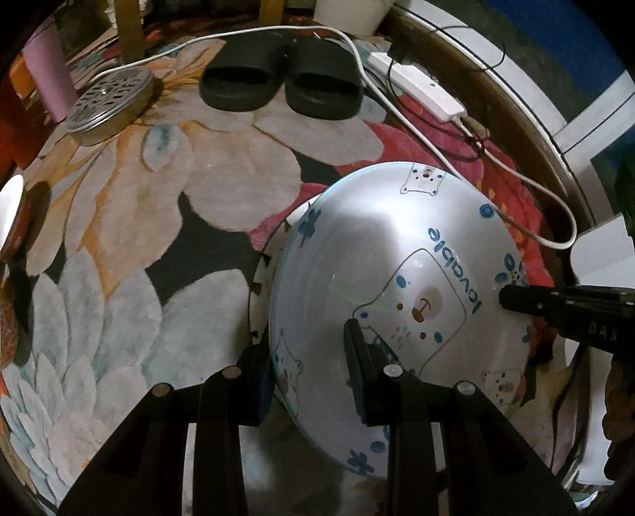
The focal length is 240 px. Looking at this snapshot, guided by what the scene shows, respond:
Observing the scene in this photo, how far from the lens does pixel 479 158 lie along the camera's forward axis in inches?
12.02

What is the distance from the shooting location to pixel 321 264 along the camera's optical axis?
0.409 feet

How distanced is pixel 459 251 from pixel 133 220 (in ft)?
0.87

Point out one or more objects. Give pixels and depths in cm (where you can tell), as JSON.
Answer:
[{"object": "pink cup", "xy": [50, 76]}, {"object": "metal perforated lid", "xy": [109, 99]}, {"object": "white bear plate", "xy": [397, 254], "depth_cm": 14.7}, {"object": "white power strip", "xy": [417, 87], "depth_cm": 28.8}]

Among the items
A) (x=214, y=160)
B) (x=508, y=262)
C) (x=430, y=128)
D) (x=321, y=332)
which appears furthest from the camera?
(x=430, y=128)

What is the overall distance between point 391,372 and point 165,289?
16.5cm

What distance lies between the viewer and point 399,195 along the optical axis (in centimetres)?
14.3

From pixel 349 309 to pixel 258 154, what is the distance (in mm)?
168

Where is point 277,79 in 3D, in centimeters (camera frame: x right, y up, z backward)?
(-4.7, 21.9, -22.6)

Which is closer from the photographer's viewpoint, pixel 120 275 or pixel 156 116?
pixel 120 275

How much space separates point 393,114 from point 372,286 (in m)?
0.27

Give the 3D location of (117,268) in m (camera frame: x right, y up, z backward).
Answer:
(-0.165, -0.003, -0.153)

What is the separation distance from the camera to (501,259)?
14.5 cm

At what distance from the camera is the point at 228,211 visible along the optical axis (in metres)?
0.19

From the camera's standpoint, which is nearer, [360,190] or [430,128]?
[360,190]

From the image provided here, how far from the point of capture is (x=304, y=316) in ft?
0.38

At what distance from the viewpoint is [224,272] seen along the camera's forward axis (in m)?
0.17

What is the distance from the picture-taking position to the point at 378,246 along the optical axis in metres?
0.14
